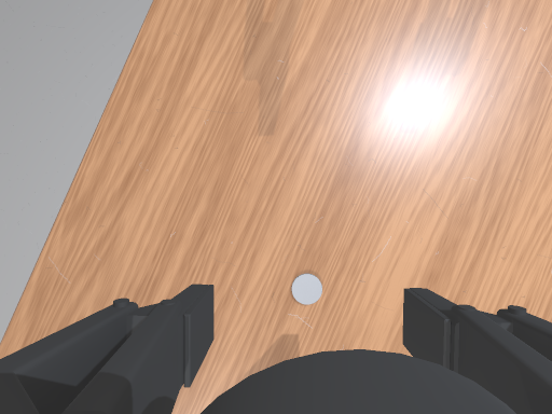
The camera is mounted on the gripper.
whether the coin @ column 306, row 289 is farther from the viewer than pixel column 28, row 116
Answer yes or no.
No.
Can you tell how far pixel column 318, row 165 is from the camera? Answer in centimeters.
Roughly 20.8 centimeters from the viewpoint.
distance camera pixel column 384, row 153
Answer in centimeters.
The depth is 20.8 centimeters.
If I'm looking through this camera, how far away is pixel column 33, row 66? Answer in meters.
0.828 meters.
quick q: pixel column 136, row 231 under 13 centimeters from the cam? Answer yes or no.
No.
